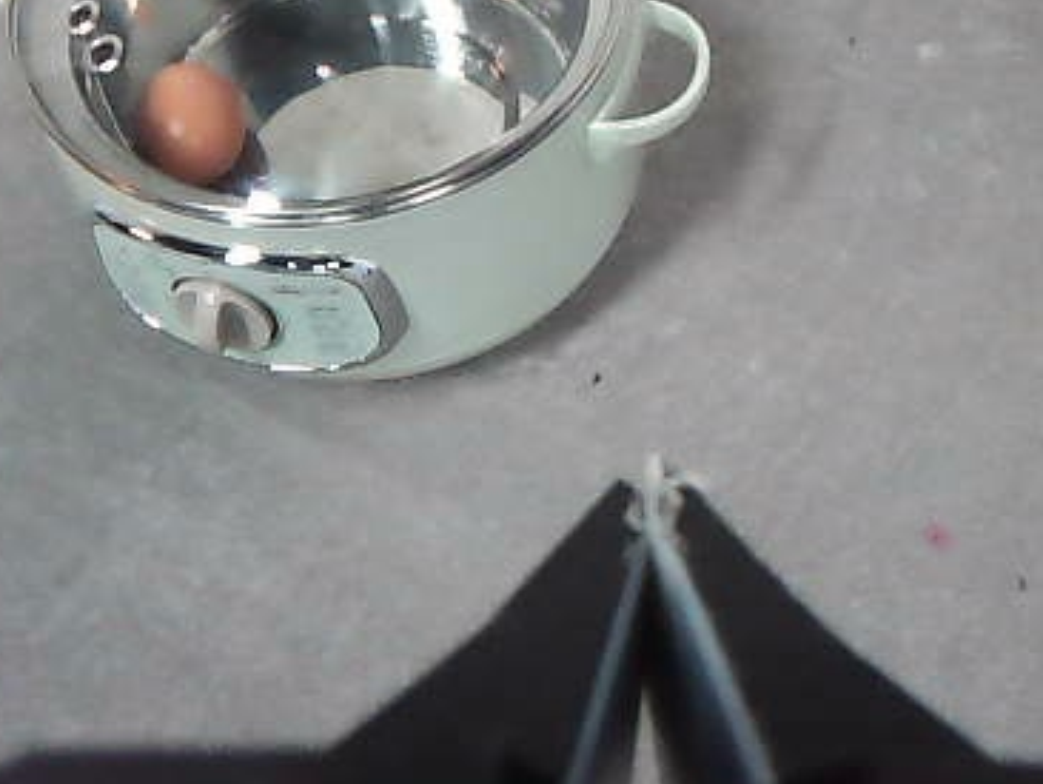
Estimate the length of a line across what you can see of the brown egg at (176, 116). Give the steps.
Physical size ≈ 4.4 cm
Edge pixels: (140, 104), (243, 139)
Apparent size = √((243 − 140)² + (139 − 104)²) = 109 px
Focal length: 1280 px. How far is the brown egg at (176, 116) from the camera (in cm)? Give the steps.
Depth = focal length × physical size / apparent size = 1280 × 4.4 / 109 = 51.7 cm
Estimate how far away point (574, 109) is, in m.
0.47
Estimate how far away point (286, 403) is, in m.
0.55
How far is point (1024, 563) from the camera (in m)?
0.52
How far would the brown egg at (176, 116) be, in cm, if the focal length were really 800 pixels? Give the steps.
Depth = focal length × physical size / apparent size = 800 × 4.4 / 109 = 32.3 cm
